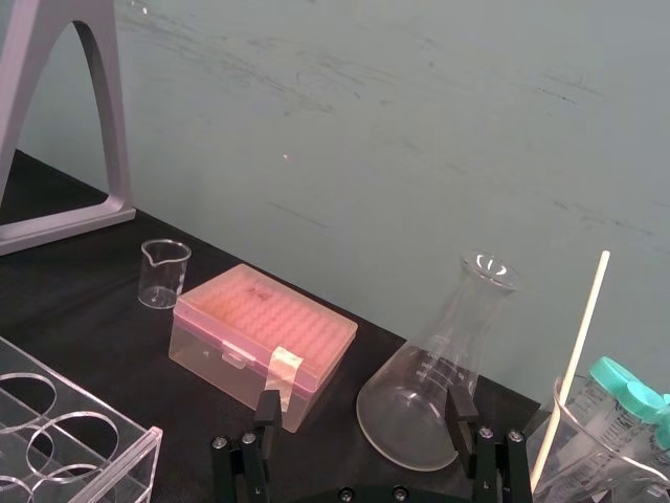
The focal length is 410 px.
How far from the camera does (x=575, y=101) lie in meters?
0.534

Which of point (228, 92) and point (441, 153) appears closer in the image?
point (441, 153)

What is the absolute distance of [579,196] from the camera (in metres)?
0.568

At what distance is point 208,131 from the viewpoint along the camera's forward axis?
72.2 centimetres

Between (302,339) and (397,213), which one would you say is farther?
(397,213)

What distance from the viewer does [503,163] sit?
0.586m

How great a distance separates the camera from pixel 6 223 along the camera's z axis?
1.273 feet

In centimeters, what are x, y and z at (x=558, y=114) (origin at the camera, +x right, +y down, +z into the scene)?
(29.2, -19.1, 54.4)

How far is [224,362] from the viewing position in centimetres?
28.2

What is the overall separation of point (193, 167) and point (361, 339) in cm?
51.8

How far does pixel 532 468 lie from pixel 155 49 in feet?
2.608

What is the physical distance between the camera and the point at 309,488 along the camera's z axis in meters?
0.251

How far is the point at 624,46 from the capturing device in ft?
1.642

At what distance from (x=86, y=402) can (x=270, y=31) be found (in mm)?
612

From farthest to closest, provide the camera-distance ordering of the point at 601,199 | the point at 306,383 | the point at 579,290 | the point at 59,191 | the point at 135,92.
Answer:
1. the point at 135,92
2. the point at 579,290
3. the point at 601,199
4. the point at 59,191
5. the point at 306,383

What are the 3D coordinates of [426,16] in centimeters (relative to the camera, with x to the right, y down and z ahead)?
(11.9, -32.9, 55.7)

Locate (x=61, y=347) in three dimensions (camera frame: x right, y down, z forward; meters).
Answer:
(-0.193, 0.062, 0.283)

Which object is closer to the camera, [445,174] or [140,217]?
[140,217]

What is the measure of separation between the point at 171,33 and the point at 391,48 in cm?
37.7

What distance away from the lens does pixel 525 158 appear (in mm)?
574

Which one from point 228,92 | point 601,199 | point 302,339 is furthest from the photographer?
point 228,92

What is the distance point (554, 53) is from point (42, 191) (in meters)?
0.640

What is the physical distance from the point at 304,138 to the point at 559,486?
56.7 cm
